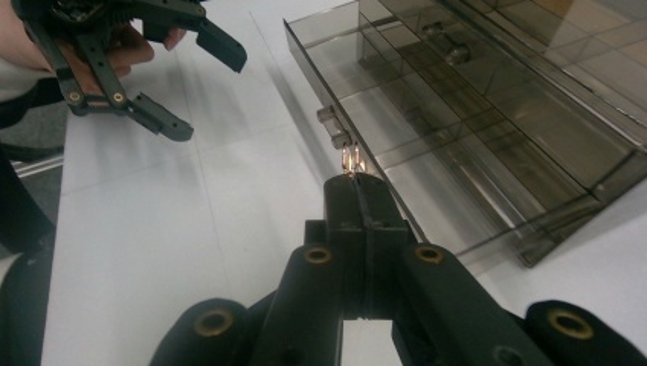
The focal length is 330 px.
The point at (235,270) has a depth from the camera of 20.8 centimeters.
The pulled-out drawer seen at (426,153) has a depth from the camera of 25.3 centimeters.
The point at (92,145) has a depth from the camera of 27.9 centimeters.
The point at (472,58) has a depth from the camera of 18.1 centimeters.
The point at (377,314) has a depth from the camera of 8.0 centimeters.
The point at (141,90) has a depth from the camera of 31.6 centimeters.
